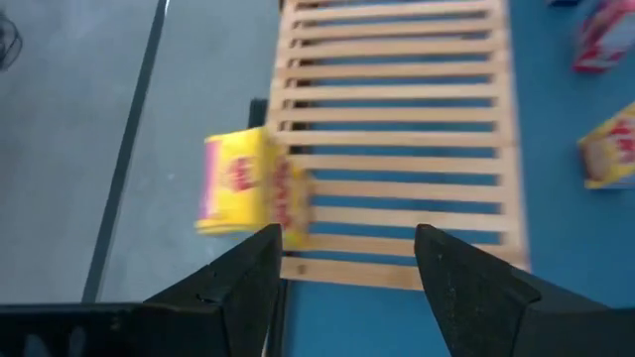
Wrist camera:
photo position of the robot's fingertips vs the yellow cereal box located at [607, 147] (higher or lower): Lower
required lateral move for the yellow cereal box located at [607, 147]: Right
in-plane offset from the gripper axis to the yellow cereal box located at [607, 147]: Right: 34cm / down: 4cm
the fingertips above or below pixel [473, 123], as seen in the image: Below
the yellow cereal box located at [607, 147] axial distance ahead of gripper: 29cm
